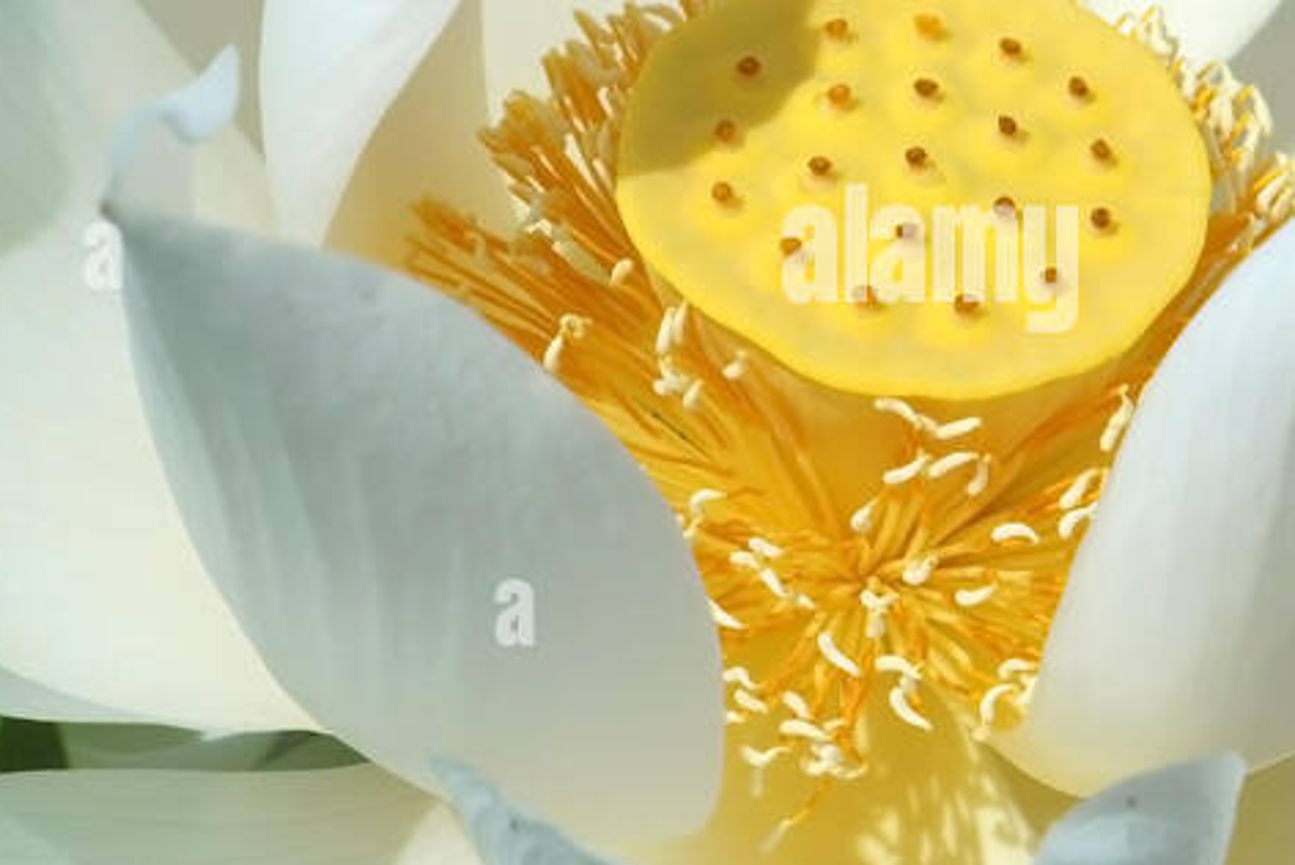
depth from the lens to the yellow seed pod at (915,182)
29.5cm.

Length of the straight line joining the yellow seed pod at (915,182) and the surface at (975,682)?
2.9cm.

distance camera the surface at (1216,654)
26.3cm.

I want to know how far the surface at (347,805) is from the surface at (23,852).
1.9cm.

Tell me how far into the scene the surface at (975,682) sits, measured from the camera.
28.9cm.

